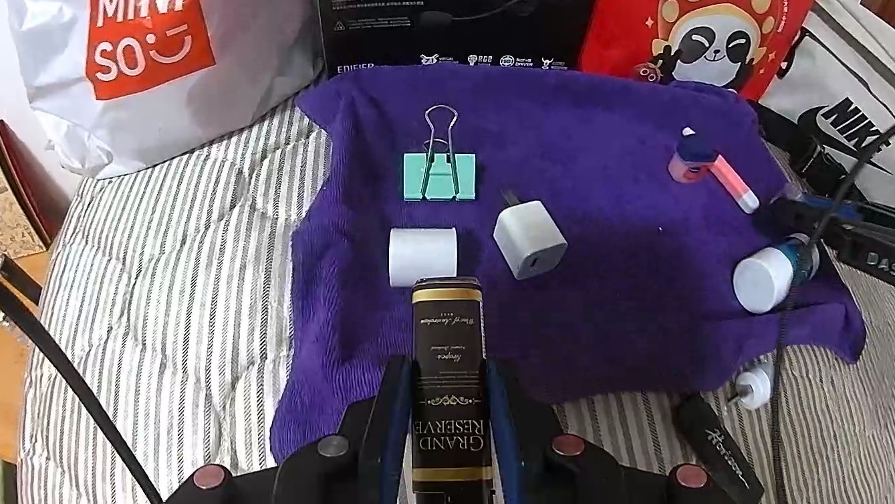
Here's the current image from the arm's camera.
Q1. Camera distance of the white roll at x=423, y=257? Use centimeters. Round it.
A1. 19 centimeters

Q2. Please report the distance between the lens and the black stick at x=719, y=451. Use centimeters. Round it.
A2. 16 centimeters

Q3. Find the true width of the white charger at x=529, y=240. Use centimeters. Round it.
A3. 3 centimeters

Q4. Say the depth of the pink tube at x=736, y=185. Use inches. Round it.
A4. 10 inches

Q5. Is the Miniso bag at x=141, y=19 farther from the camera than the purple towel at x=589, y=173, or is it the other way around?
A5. the purple towel

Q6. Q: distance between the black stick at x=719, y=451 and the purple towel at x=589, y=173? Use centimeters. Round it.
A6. 19 centimeters

